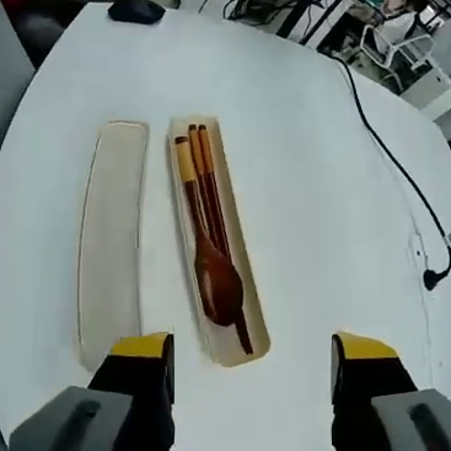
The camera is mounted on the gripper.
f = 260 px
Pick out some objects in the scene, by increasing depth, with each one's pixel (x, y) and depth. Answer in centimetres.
- beige case lid: [108, 261]; 19.2 cm
- wooden spoon: [220, 286]; 20.6 cm

